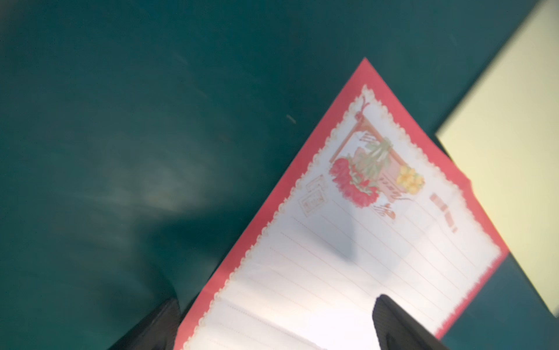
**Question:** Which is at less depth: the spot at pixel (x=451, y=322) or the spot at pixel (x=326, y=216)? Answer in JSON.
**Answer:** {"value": "spot at pixel (x=326, y=216)"}

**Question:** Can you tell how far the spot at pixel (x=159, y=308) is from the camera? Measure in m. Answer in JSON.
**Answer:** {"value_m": 0.083}

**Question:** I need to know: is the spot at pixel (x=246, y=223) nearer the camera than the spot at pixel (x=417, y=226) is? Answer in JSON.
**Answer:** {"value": true}

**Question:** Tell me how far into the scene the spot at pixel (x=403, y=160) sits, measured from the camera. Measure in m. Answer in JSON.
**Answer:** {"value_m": 0.103}

